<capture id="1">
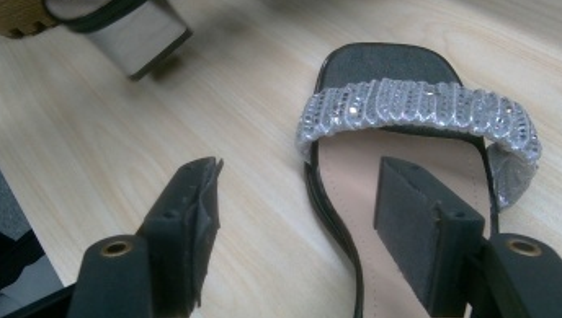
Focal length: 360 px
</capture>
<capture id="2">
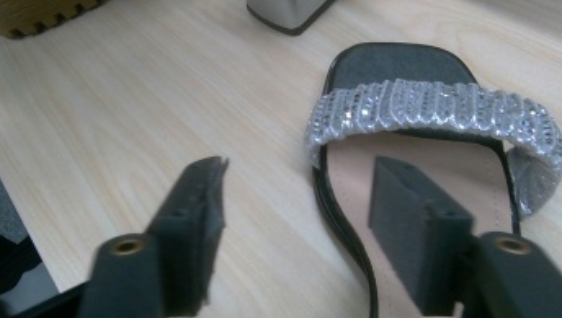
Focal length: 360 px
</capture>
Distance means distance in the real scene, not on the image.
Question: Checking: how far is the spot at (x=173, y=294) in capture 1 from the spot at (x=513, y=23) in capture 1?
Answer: 0.240 meters

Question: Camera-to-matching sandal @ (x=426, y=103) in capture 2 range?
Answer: 0.141 meters

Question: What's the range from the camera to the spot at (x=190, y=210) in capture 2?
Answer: 0.074 meters

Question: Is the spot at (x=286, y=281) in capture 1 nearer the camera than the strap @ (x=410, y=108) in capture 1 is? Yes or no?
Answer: no

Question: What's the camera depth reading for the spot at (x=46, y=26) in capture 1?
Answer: 0.283 meters

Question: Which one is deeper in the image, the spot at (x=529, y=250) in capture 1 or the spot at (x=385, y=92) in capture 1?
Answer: the spot at (x=385, y=92) in capture 1

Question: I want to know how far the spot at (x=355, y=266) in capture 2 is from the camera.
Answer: 0.162 meters

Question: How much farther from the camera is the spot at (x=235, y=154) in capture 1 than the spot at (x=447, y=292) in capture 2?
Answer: 0.128 meters

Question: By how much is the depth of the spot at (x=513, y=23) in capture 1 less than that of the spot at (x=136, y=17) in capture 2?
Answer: 0.053 meters

